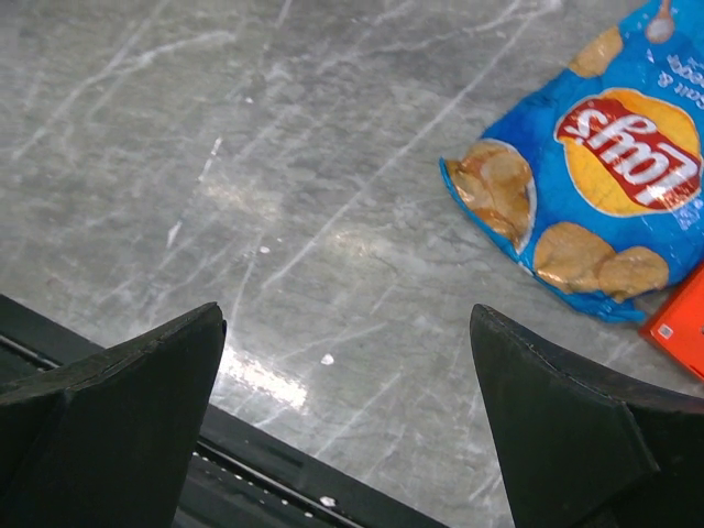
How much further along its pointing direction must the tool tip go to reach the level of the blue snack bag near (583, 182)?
16.8 cm
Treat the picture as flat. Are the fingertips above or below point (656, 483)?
above
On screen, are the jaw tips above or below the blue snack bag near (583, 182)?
below
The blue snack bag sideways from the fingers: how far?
16.8 cm right
